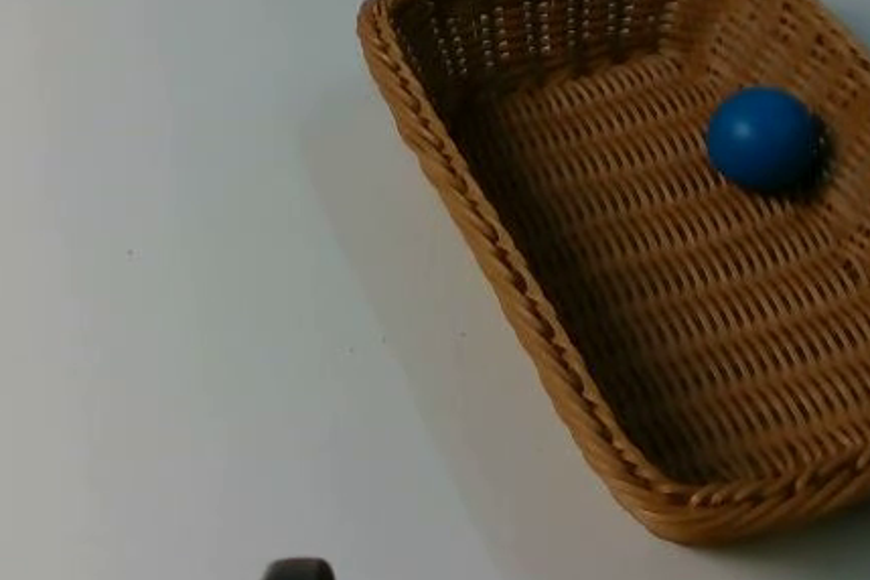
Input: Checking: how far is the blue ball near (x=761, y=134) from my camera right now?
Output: 52.3 cm
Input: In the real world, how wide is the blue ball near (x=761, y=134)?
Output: 4.7 cm
